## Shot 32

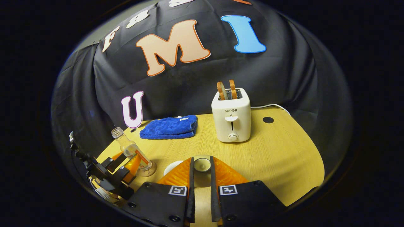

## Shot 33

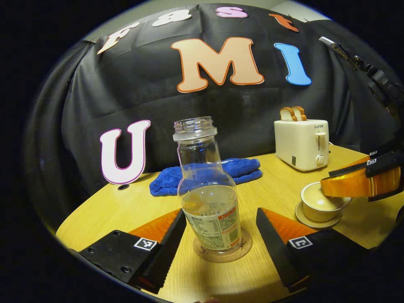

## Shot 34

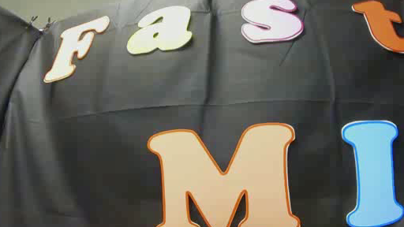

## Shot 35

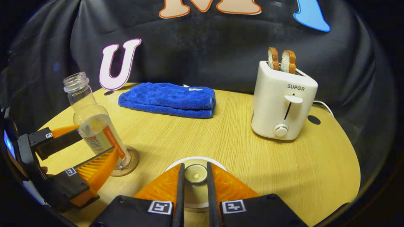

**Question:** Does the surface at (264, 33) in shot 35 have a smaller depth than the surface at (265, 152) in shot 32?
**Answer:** No.

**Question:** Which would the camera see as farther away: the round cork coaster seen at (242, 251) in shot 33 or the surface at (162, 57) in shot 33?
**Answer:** surface at (162, 57) in shot 33

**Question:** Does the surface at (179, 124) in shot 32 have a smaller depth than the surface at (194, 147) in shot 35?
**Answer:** No.

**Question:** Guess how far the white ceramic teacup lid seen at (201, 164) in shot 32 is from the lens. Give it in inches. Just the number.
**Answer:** 5.0

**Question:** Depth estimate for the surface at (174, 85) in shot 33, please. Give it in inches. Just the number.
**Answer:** 17.8

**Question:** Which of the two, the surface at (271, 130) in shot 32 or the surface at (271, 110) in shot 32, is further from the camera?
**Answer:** surface at (271, 110) in shot 32

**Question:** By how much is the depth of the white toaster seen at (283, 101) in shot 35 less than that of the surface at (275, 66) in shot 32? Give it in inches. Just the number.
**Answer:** 4.9

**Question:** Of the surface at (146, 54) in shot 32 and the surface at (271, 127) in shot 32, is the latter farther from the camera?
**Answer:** No.

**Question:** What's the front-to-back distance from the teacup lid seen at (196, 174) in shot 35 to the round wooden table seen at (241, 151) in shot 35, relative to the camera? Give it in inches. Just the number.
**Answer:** 4.8

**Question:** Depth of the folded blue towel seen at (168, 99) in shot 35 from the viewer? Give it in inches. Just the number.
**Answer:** 15.8

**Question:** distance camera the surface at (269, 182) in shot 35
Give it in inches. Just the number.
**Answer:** 7.1

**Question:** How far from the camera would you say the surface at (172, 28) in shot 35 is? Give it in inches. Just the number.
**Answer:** 17.3

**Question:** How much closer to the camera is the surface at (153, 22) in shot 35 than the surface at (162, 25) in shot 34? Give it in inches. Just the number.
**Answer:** 15.1

